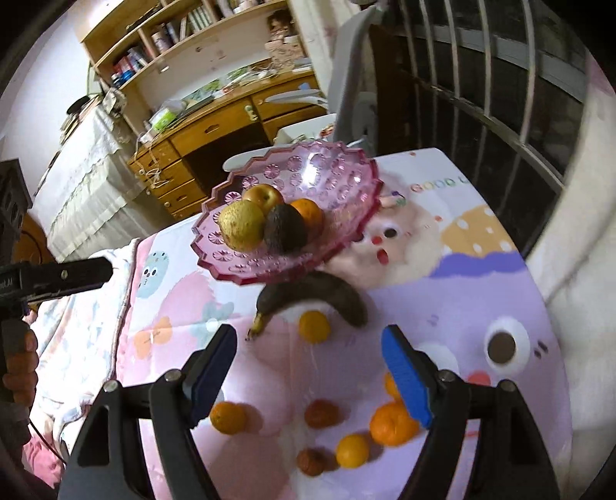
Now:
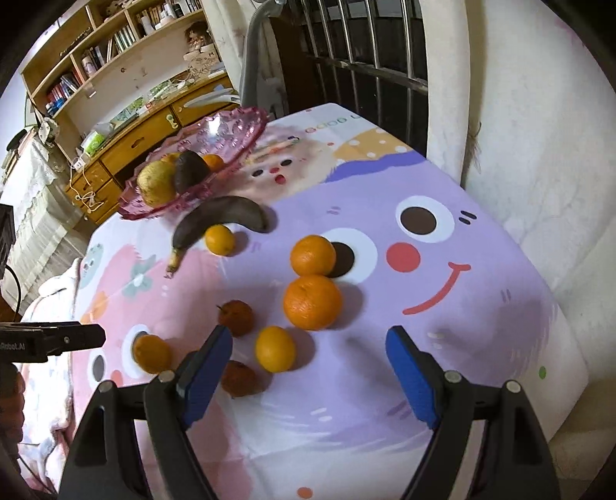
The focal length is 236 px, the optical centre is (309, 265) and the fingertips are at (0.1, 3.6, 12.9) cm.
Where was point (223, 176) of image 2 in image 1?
[326, 253]
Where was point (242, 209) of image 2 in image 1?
[343, 298]
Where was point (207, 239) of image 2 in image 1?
[301, 323]
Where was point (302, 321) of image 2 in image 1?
[383, 443]
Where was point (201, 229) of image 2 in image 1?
[291, 298]
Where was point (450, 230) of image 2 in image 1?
[523, 362]
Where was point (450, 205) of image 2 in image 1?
[532, 334]
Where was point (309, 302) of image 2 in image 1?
[395, 434]
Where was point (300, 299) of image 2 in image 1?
[387, 428]
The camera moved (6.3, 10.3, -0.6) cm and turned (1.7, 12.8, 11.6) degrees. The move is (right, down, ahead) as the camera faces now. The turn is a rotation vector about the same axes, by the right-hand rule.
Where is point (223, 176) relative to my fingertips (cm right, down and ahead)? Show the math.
In image 1: (326, 253)
Lens distortion: too large to triangulate
Depth ≈ 25.3 cm
Right of the camera ≈ -10.2 cm
Down from the camera ≈ -10.5 cm
Offset = (right, down, depth) - fingertips = (-10.2, -10.5, 25.3) - (0.1, 3.6, 12.9) = (-10.3, -14.1, 12.4) cm
Between the fingers? no
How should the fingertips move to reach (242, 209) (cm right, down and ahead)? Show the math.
In image 1: (343, 298)
Lens distortion: small
With the camera's turn undone = (343, 298) rotated by (-1.7, -12.8, -11.6) degrees = (297, 303)
Parallax in y = 303 - 209 = 94 px
Pixels from centre = 303 - 265 = 38 px
Depth = (focal length * move down - pixels from centre * move ahead) / parallax = (236 * 10.3 - 38 * (-0.6)) / 94 = (2430.8 - (-22.8)) / 94 = 2453.6 / 94 = 26.1 cm
Right of the camera ≈ -7.7 cm
Down from the camera ≈ -6.5 cm
Offset = (right, down, depth) - fingertips = (-7.7, -6.5, 26.1) - (0.1, 3.6, 12.9) = (-7.8, -10.1, 13.2) cm
Between the fingers? no
